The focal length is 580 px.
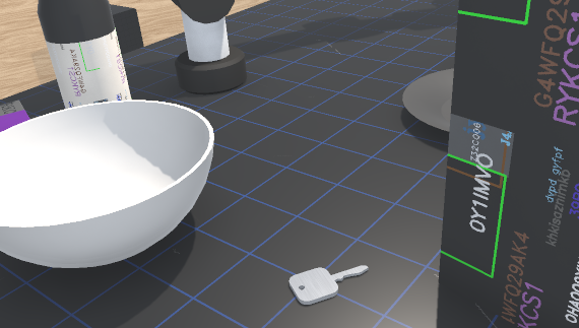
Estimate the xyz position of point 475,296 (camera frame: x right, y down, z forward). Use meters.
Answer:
(0.112, 0.080, 0.345)

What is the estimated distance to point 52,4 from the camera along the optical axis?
1.571 ft

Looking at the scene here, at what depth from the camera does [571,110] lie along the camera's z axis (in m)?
0.257

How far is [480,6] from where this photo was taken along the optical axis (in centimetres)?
27.1

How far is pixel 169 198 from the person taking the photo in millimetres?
364

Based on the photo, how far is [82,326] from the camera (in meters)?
0.358

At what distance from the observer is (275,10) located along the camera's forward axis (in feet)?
3.215

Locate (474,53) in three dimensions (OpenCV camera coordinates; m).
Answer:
(0.091, -0.054, 0.283)

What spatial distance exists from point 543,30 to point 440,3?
73.3 cm

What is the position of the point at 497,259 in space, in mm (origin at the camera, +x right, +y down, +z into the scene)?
(117, 54, 322)

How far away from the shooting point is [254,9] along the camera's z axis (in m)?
0.996

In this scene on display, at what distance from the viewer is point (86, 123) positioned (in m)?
0.491

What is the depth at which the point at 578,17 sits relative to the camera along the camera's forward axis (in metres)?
0.240

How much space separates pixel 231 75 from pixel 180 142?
21.2 centimetres
